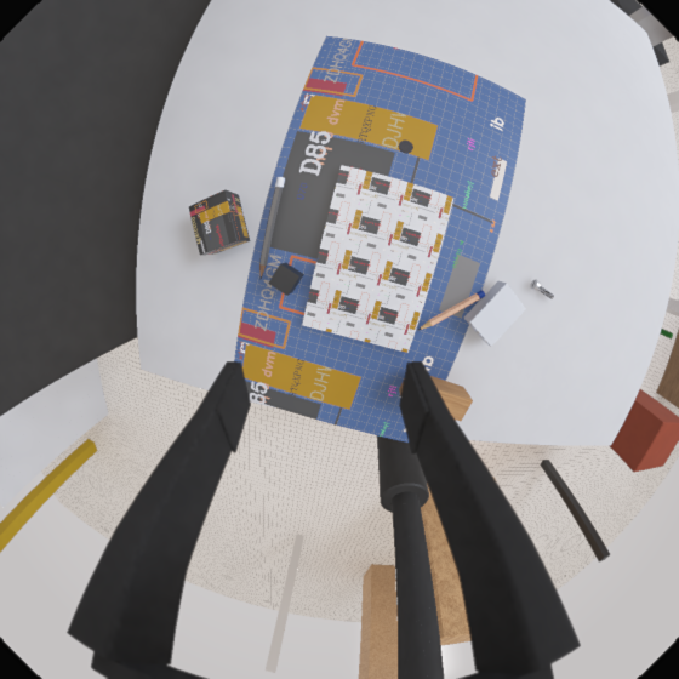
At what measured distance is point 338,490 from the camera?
5.051 feet

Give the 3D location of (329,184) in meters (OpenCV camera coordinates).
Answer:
(-0.013, -0.191, 0.311)

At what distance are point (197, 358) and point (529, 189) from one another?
54.9cm

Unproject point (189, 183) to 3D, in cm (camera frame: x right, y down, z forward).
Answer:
(-21.3, -22.2, 31.7)

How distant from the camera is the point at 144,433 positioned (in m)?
1.562

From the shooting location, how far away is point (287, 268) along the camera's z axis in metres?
0.322

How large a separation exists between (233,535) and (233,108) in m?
2.634

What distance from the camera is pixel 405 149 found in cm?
28.6

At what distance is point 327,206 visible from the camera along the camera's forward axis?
1.049 feet

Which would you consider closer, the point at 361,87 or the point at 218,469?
the point at 218,469

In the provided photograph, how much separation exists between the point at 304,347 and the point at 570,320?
0.413 m

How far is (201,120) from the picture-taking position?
0.285 meters

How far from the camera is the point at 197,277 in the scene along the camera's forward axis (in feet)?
1.180

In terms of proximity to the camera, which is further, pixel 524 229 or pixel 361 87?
pixel 524 229

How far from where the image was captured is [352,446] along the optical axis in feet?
4.659

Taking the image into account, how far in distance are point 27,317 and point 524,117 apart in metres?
0.802
